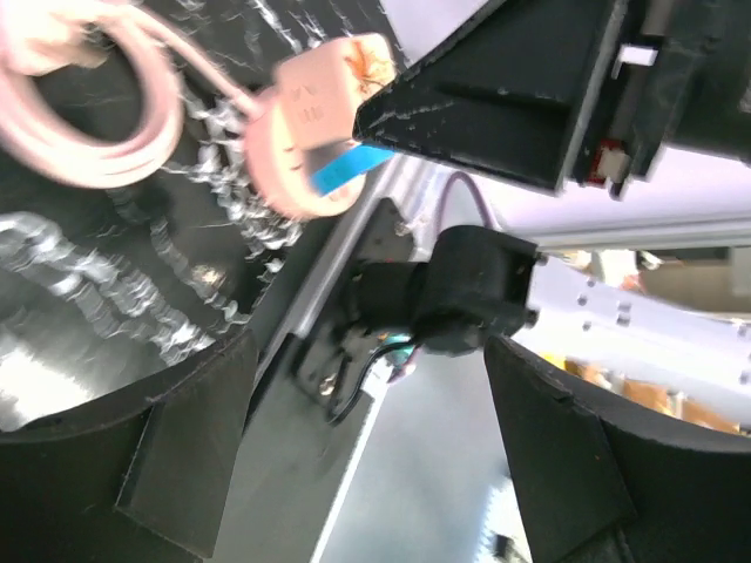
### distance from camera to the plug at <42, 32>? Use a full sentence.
Relative to the camera, the plug at <42, 32> sits at a depth of 190 millimetres.

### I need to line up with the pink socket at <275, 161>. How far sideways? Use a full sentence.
The left/right displacement of the pink socket at <275, 161> relative to the tool tip is 65 millimetres left.

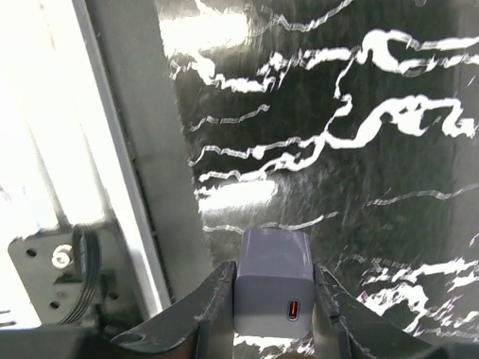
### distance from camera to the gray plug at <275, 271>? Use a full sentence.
Relative to the camera, the gray plug at <275, 271> sits at a depth of 126 millimetres.

